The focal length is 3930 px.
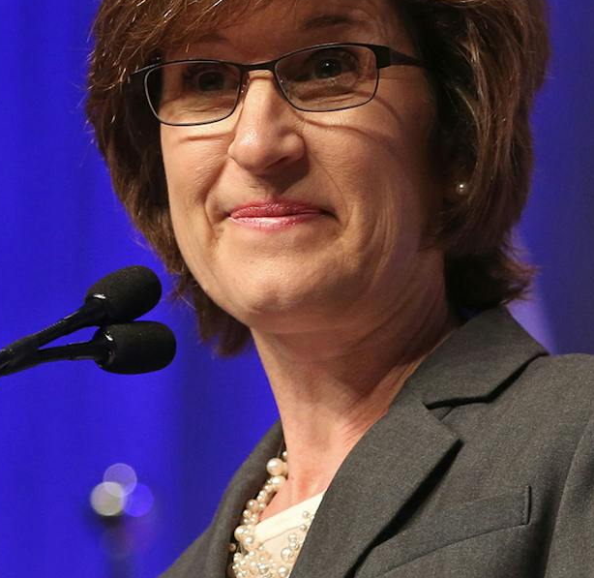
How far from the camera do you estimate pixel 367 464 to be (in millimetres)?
2791

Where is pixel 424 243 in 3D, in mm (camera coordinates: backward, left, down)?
(-3057, -99, -35)

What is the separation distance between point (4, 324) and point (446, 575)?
5.92 m

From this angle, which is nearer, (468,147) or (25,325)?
(468,147)

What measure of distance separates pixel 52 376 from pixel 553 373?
5.51 metres

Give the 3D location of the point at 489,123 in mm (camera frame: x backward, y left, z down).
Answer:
(-3024, -148, -127)

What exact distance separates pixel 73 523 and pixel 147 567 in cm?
50

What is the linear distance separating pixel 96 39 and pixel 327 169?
391mm

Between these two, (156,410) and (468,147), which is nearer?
(468,147)

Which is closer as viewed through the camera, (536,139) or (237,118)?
(237,118)

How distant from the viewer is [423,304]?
10.1 ft

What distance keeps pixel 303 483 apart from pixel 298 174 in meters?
0.31

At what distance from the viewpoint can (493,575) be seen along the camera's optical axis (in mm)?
2459

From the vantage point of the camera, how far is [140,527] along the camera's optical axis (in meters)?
7.59

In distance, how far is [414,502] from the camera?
2.69 m

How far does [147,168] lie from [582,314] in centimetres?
341

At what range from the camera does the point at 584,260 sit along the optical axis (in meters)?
6.85

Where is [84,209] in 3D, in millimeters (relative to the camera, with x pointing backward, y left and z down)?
(-8218, 444, -166)

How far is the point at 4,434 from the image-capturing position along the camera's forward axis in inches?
323

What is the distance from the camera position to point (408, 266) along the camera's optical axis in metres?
3.01

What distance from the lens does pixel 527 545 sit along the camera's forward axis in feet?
8.09
